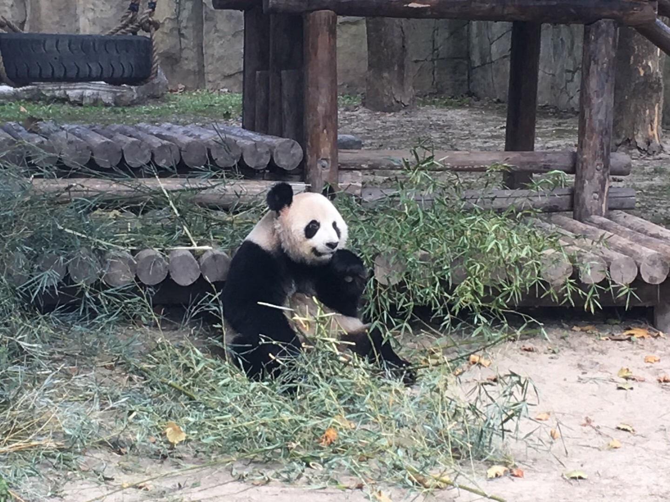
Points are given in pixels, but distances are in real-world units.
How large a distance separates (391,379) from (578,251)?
128cm

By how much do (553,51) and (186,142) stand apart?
30.1 feet

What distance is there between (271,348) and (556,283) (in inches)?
55.8

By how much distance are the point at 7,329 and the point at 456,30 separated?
39.6ft

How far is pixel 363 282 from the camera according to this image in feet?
12.0

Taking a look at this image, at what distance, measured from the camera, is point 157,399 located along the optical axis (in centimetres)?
325

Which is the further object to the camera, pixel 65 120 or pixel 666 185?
pixel 65 120

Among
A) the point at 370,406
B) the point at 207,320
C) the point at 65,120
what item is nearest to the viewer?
the point at 370,406

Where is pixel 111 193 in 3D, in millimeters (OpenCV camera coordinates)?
(-1111, -286, 4477)

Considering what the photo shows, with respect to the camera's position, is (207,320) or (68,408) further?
(207,320)

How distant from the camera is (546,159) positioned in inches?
199

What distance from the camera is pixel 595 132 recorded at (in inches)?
195

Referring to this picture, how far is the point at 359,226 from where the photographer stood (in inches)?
163

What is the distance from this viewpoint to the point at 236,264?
11.8 ft

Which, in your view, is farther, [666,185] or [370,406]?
[666,185]

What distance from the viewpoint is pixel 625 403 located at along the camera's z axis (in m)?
3.46

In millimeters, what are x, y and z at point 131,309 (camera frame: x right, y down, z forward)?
(-915, 264, 4047)

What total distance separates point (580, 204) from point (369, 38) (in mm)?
7123

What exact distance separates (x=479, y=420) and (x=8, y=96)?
10502 mm

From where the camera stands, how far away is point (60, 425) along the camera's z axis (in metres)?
2.88

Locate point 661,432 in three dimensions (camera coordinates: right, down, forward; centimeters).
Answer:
(115, 64, 317)

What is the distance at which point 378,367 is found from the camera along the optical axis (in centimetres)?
344

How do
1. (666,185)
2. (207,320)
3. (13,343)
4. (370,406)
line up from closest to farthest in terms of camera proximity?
1. (370,406)
2. (13,343)
3. (207,320)
4. (666,185)
